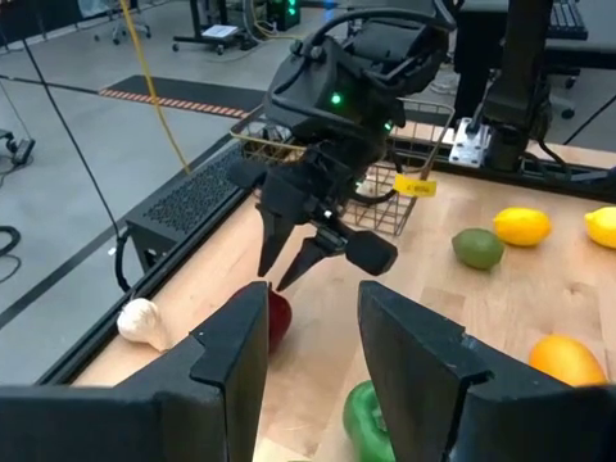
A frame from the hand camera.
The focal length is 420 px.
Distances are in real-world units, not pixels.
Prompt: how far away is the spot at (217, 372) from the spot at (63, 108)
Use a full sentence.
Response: The direct distance between the spot at (63, 108) and the spot at (217, 372) works out to 377.5 cm.

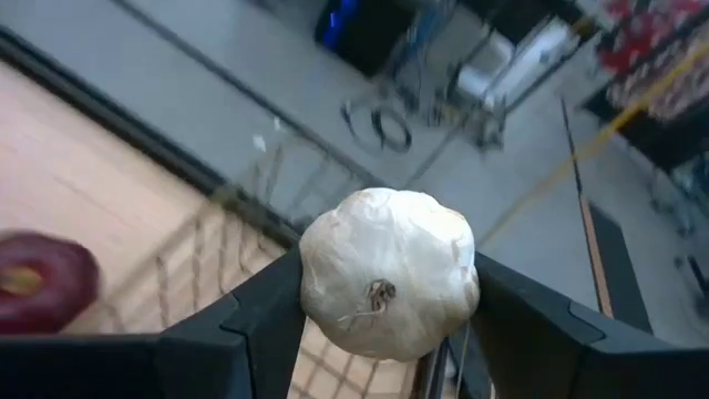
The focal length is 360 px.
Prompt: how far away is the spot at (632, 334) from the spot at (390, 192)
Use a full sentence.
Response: The direct distance between the spot at (390, 192) and the spot at (632, 334) works out to 5.7 cm.

